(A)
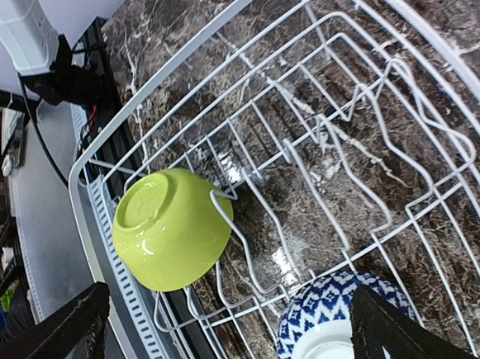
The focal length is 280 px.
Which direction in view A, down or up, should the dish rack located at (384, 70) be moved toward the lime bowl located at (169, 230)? down
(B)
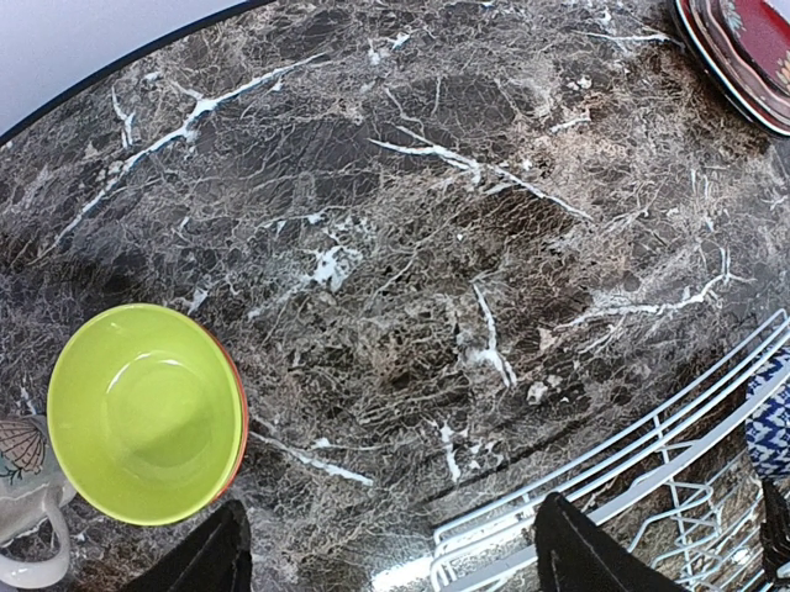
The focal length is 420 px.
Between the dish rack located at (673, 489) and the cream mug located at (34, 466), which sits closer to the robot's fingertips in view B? the cream mug
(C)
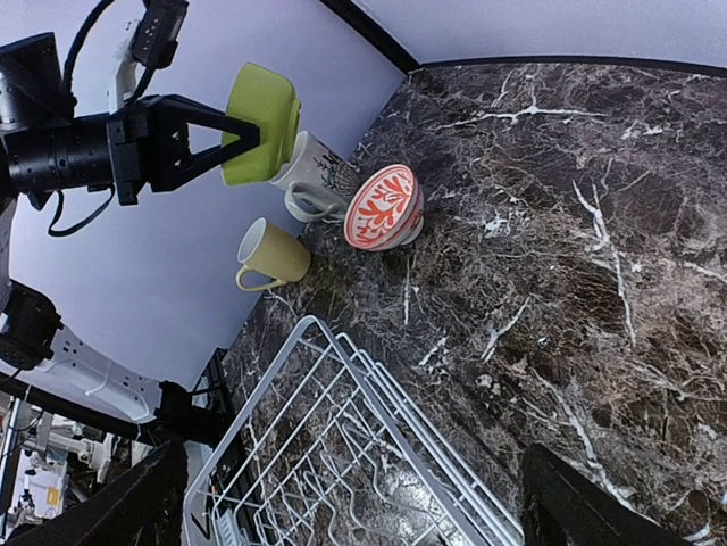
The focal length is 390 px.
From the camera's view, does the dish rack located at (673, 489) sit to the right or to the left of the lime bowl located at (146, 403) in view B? right
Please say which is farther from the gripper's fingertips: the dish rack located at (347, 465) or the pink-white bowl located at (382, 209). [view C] the pink-white bowl
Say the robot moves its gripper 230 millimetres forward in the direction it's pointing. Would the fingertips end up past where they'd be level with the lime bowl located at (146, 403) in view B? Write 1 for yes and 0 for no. 1
